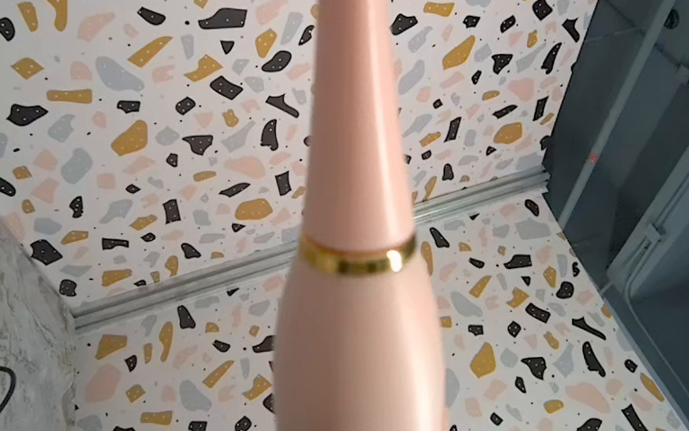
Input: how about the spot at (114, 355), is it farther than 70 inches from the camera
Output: No
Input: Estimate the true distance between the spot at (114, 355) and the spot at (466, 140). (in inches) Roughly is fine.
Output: 28 inches
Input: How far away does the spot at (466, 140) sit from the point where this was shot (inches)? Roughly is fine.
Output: 40 inches
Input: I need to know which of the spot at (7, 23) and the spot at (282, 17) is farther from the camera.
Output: The spot at (282, 17)
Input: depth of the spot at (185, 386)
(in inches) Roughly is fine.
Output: 36 inches
